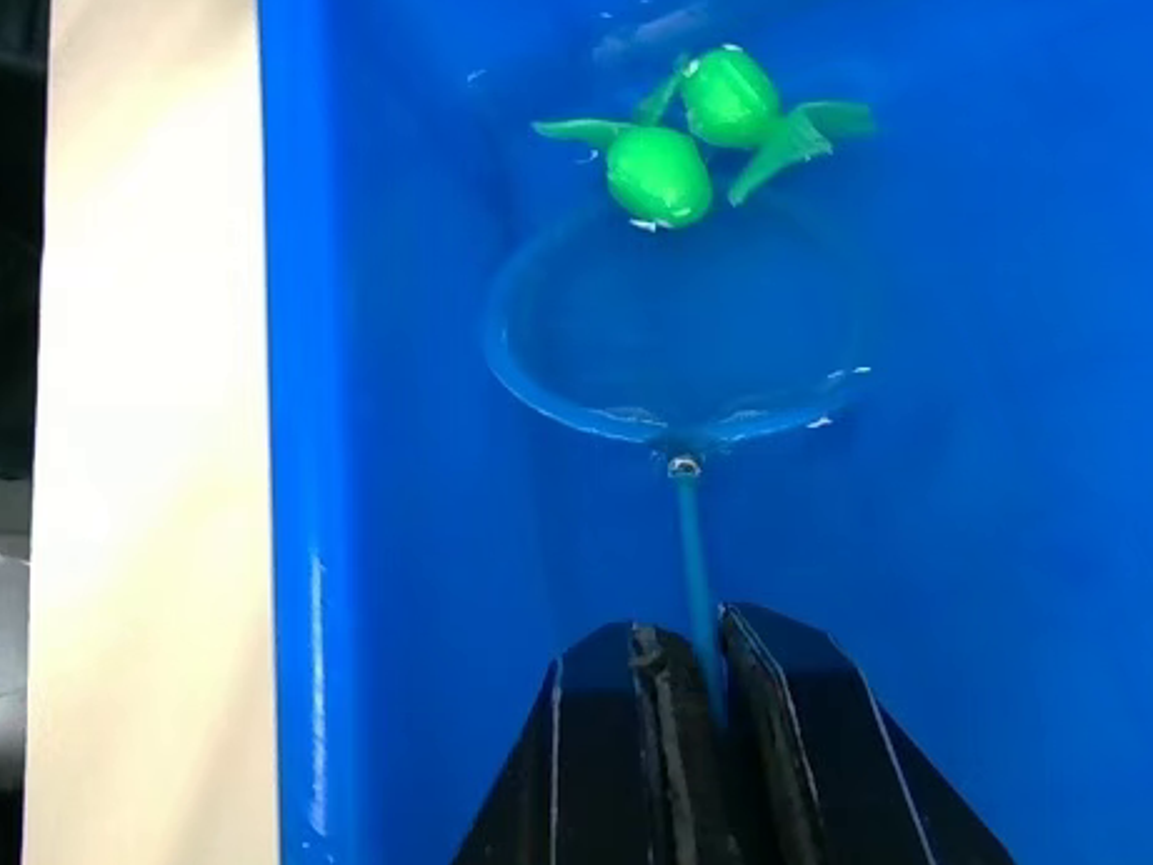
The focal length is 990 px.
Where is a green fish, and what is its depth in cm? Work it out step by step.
Pixel: (731, 98)
Edge pixels: (699, 55), (804, 160)
Span in the image = √((804 − 699)² + (160 − 55)²) = 148 px
Real span ≈ 2.6 cm
Distance from the camera = focal length × real span / span in the image = 990 × 2.6 / 148 = 17.4 cm
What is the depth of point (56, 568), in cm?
23.2
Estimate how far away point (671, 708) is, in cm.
7.3
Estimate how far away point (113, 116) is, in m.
0.292
